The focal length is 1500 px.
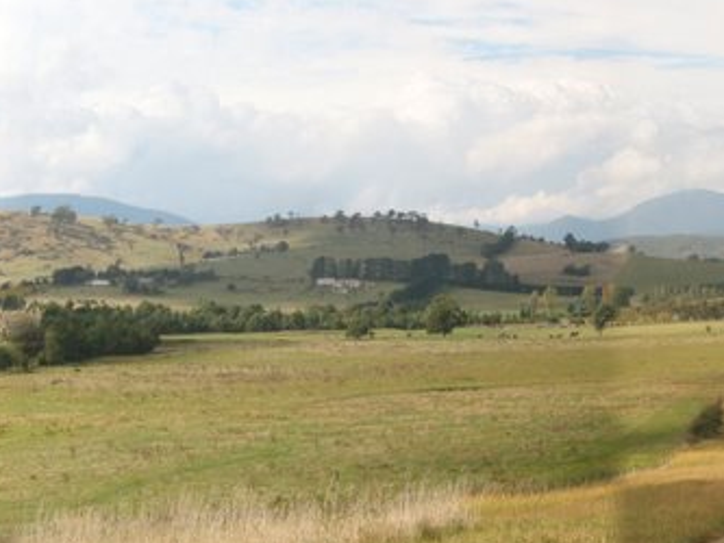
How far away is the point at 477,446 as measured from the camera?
76969 mm

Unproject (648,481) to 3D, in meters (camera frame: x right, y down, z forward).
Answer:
(9.83, 7.20, 51.45)

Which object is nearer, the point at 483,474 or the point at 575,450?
the point at 483,474

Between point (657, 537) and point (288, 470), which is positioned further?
point (288, 470)

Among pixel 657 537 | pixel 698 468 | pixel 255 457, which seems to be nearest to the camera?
pixel 657 537

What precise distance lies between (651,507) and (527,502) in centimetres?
436

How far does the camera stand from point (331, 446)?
77838 mm

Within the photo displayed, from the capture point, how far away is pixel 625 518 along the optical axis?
88.2 feet

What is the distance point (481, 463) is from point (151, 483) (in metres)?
15.8

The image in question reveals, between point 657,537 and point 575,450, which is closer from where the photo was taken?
point 657,537

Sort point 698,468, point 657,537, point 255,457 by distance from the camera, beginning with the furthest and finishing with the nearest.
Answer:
point 255,457, point 698,468, point 657,537

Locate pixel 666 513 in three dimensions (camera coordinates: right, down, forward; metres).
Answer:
(5.70, 4.55, 28.14)

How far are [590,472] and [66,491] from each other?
71.9ft

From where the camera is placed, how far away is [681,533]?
77.8ft

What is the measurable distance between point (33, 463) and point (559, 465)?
24.7m

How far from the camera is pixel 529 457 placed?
237 feet

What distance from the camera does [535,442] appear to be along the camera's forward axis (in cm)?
8005

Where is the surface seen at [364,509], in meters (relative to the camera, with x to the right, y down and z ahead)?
(0.03, 4.12, 25.80)

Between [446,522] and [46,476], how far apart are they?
140ft

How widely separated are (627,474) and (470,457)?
12005mm

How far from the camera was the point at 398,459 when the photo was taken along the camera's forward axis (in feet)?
234

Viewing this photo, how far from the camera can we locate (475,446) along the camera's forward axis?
7703 centimetres

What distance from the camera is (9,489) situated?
59.5 metres
